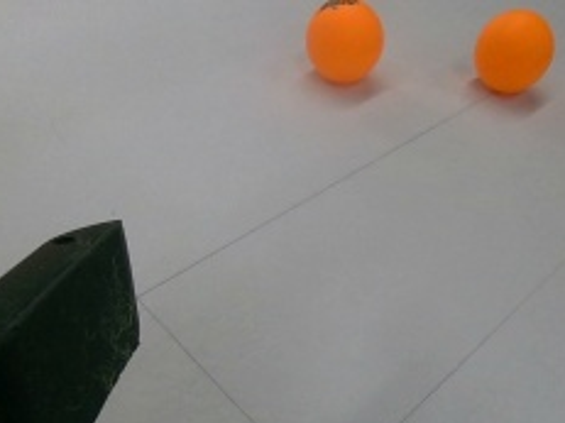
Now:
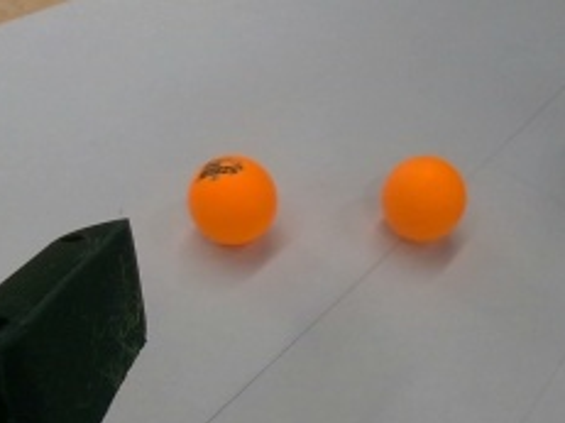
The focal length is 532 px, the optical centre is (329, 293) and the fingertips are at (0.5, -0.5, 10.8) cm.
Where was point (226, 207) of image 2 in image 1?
[339, 41]
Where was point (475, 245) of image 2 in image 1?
[556, 105]
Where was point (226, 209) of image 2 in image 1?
[338, 43]
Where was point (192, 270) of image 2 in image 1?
[301, 103]
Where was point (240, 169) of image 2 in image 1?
[356, 3]
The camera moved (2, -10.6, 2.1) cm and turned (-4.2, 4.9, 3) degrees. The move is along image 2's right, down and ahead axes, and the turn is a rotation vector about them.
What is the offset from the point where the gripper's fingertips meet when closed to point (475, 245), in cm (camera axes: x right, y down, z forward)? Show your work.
In image 1: (556, 105)
Lens distortion: small
Corrected for the turn = (556, 105) rotated by (4.2, -4.9, -3) degrees = (499, 56)
Shift in y = 56 - 245 = -189 px
Pixels from centre = 56 - 293 = -237 px
Depth = (focal length × move down - pixels from centre × move ahead) / shift = (532 × (-10.6) - (-237) × 2.1) / (-189) = (-5639.2 - (-497.7)) / (-189) = -5141.5 / (-189) = 27.2 cm
Right of the camera = (x - centre x) × depth / focal length = (475 - 329) × 27.2 / 532 = 7.5 cm
Down from the camera = (y - centre y) × depth / focal length = (245 - 293) × 27.2 / 532 = -2.5 cm
Offset = (right, down, depth) - fingertips = (7.5, -2.5, 27.2) - (0.5, -0.5, 10.8) = (7.0, -2.0, 16.4) cm
Between the fingers? no
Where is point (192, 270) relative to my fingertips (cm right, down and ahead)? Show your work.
In image 1: (301, 103)
Lens distortion: small
Corrected for the turn = (301, 103) rotated by (4.2, -4.9, -3) degrees = (242, 59)
Shift in y = 59 - 270 = -211 px
Pixels from centre = 59 - 293 = -234 px
Depth = (focal length × move down - pixels from centre × move ahead) / shift = (532 × (-10.6) - (-234) × 2.1) / (-211) = (-5639.2 - (-491.4)) / (-211) = -5147.8 / (-211) = 24.4 cm
Right of the camera = (x - centre x) × depth / focal length = (192 - 329) × 24.4 / 532 = -6.3 cm
Down from the camera = (y - centre y) × depth / focal length = (270 - 293) × 24.4 / 532 = -1.1 cm
Offset = (right, down, depth) - fingertips = (-6.3, -1.1, 24.4) - (0.5, -0.5, 10.8) = (-6.8, -0.6, 13.6) cm
Between the fingers? no
